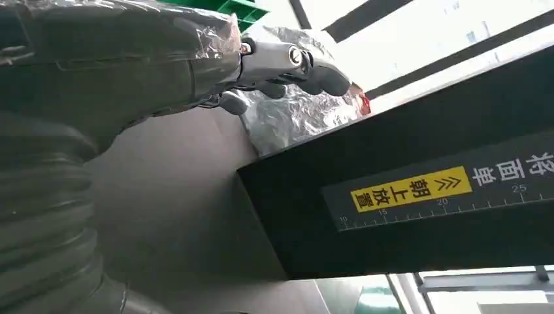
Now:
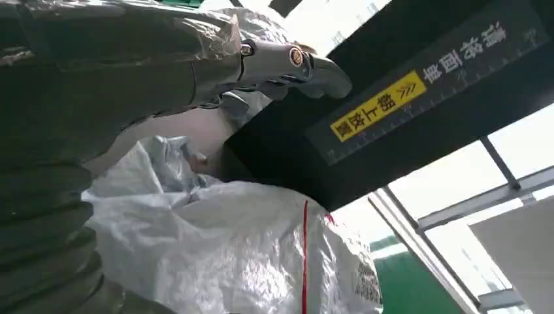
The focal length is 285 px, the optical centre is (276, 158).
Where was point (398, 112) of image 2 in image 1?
[430, 203]
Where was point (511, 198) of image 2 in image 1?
[535, 289]
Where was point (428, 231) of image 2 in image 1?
[431, 292]
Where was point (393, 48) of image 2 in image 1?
[445, 134]
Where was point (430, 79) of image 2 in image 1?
[479, 181]
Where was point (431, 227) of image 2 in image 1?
[436, 290]
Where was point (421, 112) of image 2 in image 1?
[457, 213]
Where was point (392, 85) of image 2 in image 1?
[432, 173]
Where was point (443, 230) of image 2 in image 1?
[449, 297]
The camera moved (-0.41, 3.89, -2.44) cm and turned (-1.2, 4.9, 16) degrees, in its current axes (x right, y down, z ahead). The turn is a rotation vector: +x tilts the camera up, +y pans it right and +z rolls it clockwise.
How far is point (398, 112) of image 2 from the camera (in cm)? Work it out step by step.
Match in image 1: (430, 203)
Lens distortion: small
Corrected for the turn = (430, 203) rotated by (1.2, -4.9, -16) degrees = (405, 156)
Parallax in y = 156 - 112 = 44 px
Pixels from centre = 156 - 158 = -2 px
Depth = (focal length * move down - pixels from centre * move ahead) / parallax = (285 * 3.89 - (-2) * (-2.44)) / 44 = (1108.65 - 4.88) / 44 = 1103.77 / 44 = 25.1 cm
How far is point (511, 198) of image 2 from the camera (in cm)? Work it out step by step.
Match in image 1: (535, 289)
Lens distortion: small
Corrected for the turn = (535, 289) rotated by (1.2, -4.9, -16) degrees = (515, 206)
Parallax in y = 206 - 198 = 8 px, too small to triangulate
Estimated depth ~ 163.5 cm
